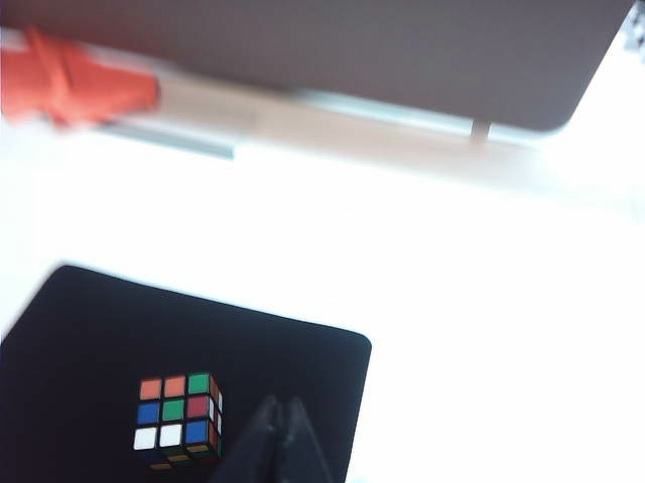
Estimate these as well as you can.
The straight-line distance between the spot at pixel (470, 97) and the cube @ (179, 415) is 491 mm.
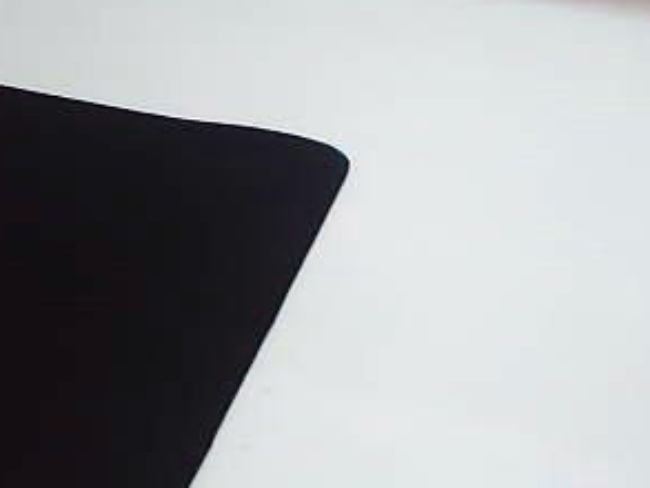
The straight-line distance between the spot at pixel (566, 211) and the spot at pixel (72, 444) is 217 mm.
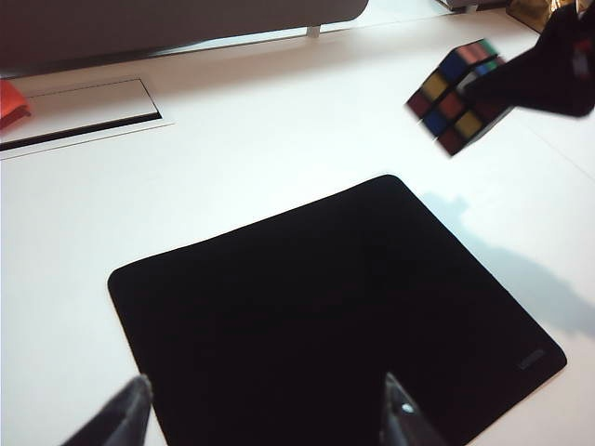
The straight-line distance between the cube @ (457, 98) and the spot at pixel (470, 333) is 233 mm.
